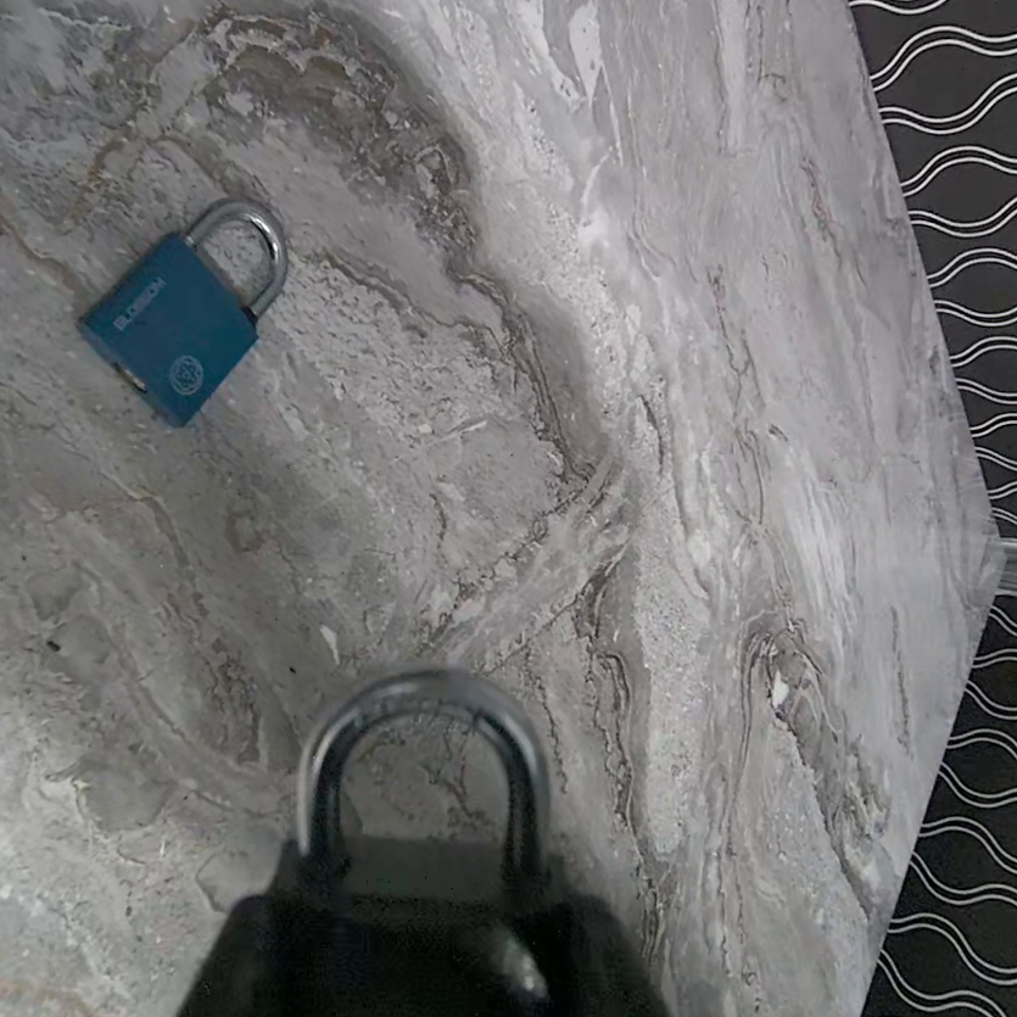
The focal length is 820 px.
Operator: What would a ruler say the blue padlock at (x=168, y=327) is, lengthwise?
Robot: Approximately 64 millimeters.
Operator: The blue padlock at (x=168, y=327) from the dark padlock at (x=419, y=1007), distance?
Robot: Approximately 180 millimeters.
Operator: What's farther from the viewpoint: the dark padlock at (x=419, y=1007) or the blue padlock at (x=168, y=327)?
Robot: The blue padlock.
